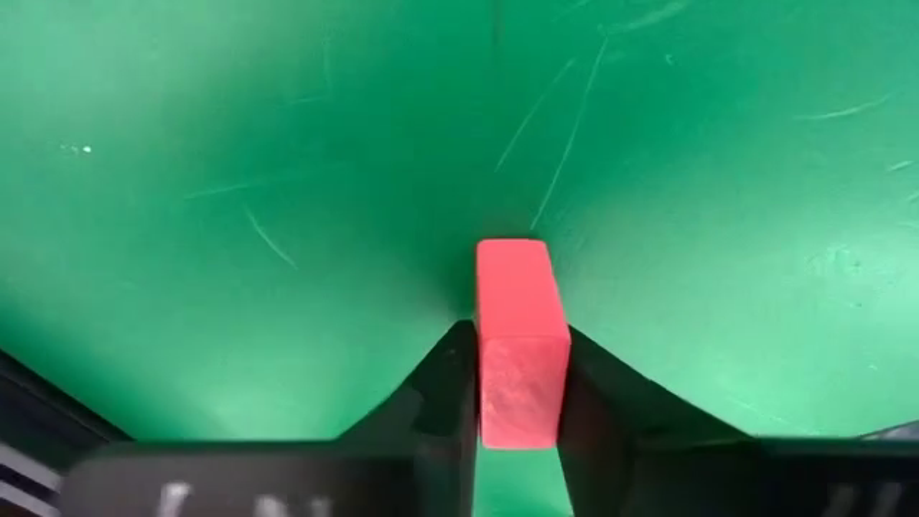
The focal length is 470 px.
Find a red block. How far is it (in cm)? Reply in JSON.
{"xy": [524, 338], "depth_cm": 7.8}
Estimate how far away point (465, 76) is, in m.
0.091
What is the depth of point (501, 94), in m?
0.093
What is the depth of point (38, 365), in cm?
12.6
